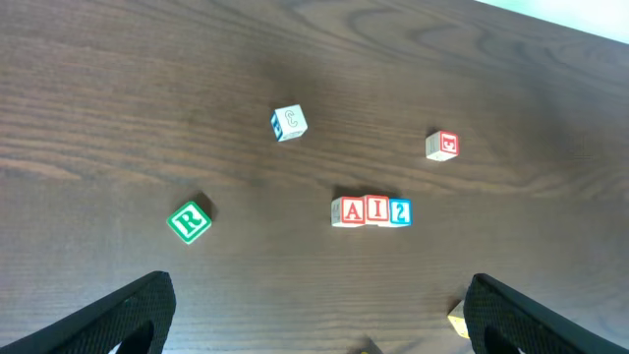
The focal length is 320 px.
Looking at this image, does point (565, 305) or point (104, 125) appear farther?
point (565, 305)

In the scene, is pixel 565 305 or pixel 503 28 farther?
pixel 503 28

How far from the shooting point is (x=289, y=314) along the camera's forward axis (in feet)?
1.104

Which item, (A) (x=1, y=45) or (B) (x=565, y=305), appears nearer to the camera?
(A) (x=1, y=45)

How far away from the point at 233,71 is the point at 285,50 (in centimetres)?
7.5

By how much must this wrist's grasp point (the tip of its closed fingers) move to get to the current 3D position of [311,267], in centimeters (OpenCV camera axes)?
(-0.6, 6.7, 26.0)

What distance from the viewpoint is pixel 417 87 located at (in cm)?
46.5

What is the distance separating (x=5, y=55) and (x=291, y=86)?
28.4cm

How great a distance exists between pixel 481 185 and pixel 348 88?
239 millimetres

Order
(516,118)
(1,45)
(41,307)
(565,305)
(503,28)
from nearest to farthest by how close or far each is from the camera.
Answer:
(41,307), (1,45), (565,305), (516,118), (503,28)

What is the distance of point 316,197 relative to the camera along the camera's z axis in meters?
0.376

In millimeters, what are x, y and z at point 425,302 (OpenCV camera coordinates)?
(132, 153, 390)

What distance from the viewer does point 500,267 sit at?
43.9 centimetres

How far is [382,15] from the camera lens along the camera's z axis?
0.475 meters

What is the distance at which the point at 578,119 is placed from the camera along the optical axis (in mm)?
572

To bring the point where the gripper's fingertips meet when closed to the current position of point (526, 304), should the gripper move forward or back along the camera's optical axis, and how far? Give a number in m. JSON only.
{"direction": "back", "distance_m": 0.023}

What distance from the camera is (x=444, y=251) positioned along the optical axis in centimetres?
41.6

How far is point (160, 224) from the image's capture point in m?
0.315

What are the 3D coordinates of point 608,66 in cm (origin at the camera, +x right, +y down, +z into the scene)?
(59.5, -22.7, 64.5)

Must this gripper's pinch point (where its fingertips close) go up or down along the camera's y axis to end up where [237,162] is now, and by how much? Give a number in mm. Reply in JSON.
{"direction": "up", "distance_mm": 50}

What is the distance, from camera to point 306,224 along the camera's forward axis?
364mm

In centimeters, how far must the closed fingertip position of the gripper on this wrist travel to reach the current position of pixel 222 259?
25.6

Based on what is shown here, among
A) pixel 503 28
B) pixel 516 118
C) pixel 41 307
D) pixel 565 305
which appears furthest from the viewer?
pixel 503 28

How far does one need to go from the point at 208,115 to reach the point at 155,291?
0.297 meters

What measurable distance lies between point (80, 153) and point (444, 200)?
427mm

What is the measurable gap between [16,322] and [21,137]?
163 millimetres

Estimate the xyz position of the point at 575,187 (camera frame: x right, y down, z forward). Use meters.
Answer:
(0.431, 0.016, 0.527)
